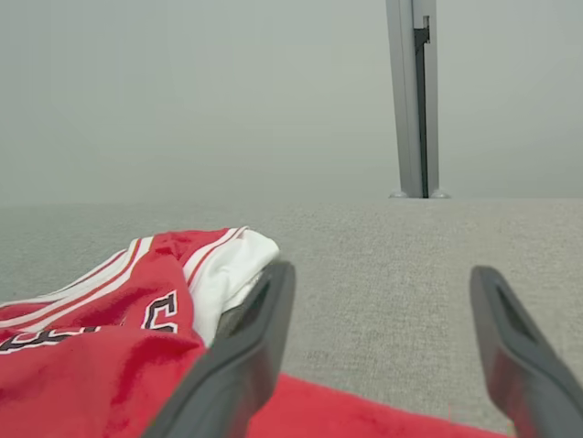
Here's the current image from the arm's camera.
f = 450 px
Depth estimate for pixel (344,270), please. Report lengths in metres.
0.315m
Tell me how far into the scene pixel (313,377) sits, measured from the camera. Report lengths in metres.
0.232m
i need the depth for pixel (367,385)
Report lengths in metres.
0.218m
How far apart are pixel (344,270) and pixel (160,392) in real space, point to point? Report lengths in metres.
0.155m
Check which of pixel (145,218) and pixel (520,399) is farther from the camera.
Pixel (145,218)
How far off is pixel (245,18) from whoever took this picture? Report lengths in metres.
0.694m
